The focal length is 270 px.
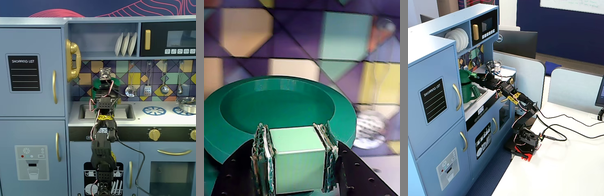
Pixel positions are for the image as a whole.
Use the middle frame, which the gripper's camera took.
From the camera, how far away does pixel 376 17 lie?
38.3cm

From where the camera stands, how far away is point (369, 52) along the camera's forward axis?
1.312ft

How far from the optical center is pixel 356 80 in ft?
1.357

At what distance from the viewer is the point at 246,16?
14.45 inches

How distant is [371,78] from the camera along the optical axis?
0.414m

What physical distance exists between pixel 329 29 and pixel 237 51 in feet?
0.450

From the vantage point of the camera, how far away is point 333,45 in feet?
1.286

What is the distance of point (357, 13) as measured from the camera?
379 mm

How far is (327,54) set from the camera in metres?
0.396

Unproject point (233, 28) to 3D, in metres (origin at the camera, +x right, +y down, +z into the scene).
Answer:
(-0.097, -0.098, 0.371)

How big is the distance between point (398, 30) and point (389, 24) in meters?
0.018

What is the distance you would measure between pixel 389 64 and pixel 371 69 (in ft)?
0.100

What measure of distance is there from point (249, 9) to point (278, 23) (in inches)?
1.71

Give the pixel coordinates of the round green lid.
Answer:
(244,122)

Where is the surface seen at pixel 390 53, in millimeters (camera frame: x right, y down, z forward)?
(136, -69, 403)
